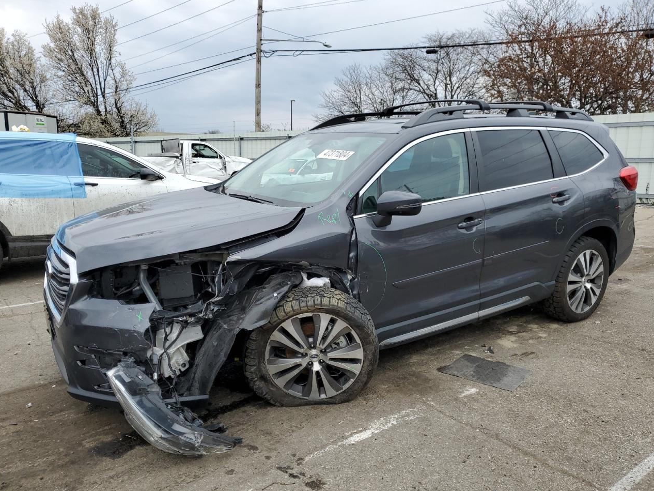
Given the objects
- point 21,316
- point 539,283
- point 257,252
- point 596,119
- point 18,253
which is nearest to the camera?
point 257,252

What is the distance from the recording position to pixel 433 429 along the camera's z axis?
3049 mm

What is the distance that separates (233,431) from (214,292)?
81 centimetres

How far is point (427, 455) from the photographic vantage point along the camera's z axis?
280cm

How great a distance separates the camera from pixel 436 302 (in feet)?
12.2

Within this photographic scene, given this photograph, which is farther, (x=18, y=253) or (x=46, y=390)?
(x=18, y=253)

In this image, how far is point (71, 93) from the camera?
117 ft

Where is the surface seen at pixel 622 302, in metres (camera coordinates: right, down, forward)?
(3.12, 0.60, 5.51)

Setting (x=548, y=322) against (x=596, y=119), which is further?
(x=596, y=119)

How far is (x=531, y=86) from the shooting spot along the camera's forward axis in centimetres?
2550

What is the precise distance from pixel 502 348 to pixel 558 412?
1075 mm

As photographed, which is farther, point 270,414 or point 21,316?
point 21,316

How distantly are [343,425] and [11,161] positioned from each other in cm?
557

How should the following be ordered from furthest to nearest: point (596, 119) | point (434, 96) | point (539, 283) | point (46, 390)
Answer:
point (434, 96) → point (596, 119) → point (539, 283) → point (46, 390)

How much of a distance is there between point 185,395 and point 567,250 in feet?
11.1

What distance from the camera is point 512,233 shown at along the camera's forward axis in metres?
4.03

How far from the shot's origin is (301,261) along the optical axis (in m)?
3.13

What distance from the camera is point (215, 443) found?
2.60 metres

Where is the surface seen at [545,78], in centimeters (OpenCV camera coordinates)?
(1044, -795, 2490)

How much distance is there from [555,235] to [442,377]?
1590mm

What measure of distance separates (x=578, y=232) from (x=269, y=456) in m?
3.26

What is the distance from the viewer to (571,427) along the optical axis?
10.1ft

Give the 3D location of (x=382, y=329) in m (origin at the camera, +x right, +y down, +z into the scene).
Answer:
(0.37, 0.57, 3.54)
